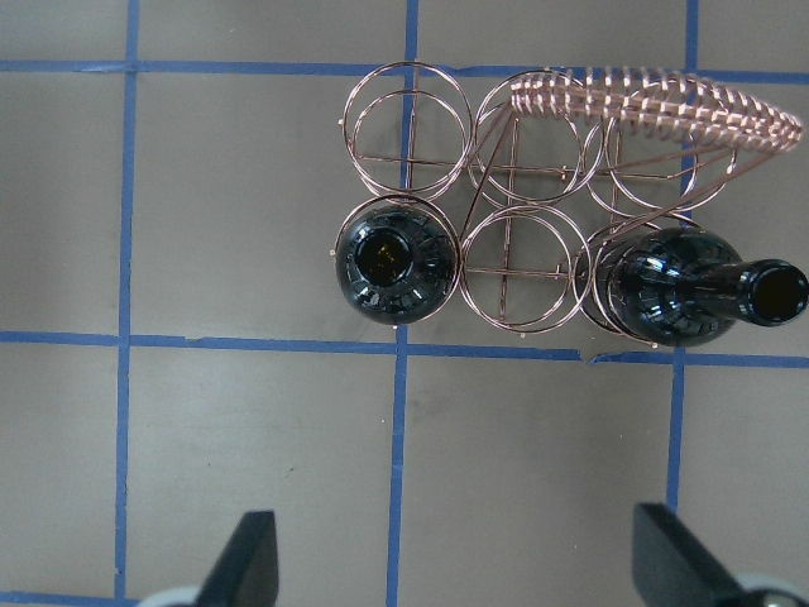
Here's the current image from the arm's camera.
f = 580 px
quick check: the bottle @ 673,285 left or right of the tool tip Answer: Right.
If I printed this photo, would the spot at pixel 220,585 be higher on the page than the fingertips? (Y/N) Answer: N.
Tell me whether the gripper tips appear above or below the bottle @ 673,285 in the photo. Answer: Below.
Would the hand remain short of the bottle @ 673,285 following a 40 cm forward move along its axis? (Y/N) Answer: N.
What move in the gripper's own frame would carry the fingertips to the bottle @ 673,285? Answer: Right 13.3 cm, up 5.3 cm and forward 16.6 cm.
